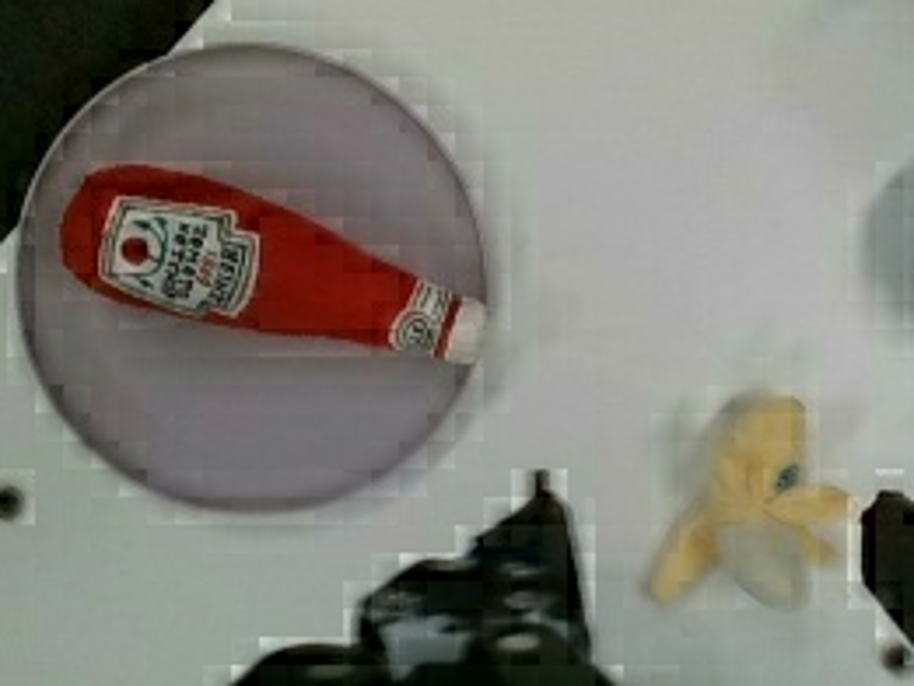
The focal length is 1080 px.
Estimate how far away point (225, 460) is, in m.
0.580
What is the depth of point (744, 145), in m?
0.598
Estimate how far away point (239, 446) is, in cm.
58.1
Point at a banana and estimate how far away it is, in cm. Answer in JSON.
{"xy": [747, 498], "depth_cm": 59.2}
